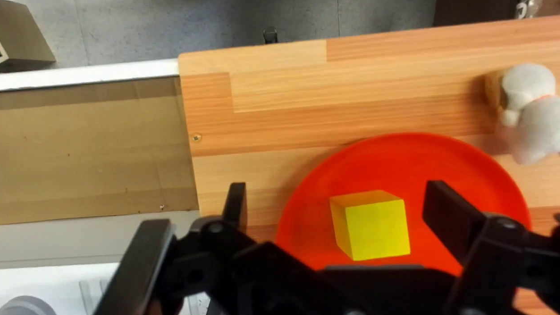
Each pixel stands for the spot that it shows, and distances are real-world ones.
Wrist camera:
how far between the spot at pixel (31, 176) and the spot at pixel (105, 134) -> 10.6 centimetres
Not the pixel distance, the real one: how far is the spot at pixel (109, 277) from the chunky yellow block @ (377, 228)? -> 23.0 centimetres
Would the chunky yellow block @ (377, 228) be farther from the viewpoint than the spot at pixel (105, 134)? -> no
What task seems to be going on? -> Picking up or placing a yellow block
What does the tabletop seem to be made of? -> The tabletop seems to be made of wood.
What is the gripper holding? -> Nothing, its jaws look open
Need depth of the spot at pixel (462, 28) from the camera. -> 22.5 centimetres
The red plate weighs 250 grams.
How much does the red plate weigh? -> The red plate weighs 250 grams.
